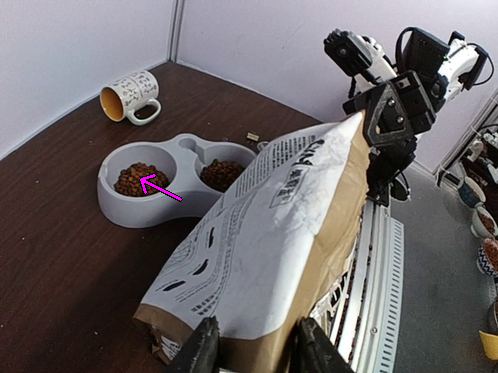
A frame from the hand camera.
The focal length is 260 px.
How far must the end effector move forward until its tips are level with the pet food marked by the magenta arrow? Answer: 31.5 cm
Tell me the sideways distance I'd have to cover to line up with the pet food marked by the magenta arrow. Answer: left 19.4 cm
